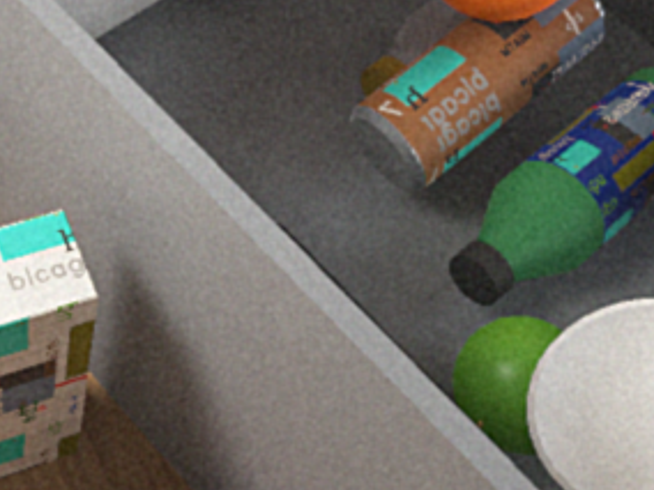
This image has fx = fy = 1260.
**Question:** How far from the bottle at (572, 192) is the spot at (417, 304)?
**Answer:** Somewhere around 9.4 cm.

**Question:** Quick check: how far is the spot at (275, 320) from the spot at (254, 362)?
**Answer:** Around 3.6 cm, point to point.

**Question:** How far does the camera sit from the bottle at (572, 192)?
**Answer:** I'd estimate 63.3 cm.

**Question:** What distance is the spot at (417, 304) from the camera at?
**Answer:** Maybe 65.0 cm.

